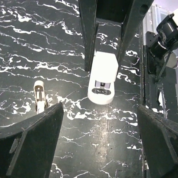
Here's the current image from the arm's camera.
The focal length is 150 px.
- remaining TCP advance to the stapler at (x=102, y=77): 0.9 cm.
